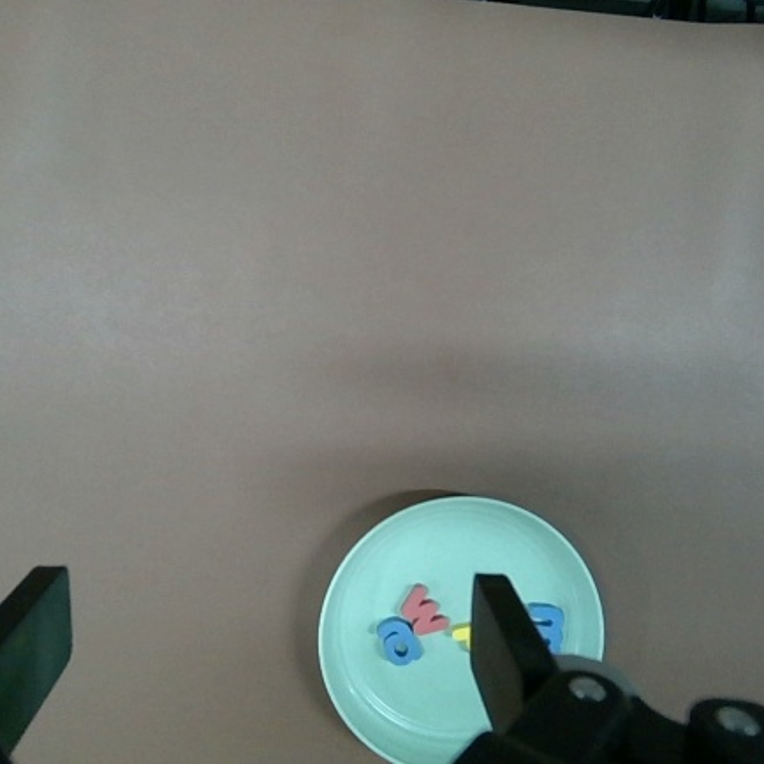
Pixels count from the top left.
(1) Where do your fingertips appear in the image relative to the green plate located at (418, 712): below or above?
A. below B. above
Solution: B
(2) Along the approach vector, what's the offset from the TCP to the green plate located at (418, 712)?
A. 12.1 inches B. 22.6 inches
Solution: A
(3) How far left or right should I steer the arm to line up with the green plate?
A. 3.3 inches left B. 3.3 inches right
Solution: B
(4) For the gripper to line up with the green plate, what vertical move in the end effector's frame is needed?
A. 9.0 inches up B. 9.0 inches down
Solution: B
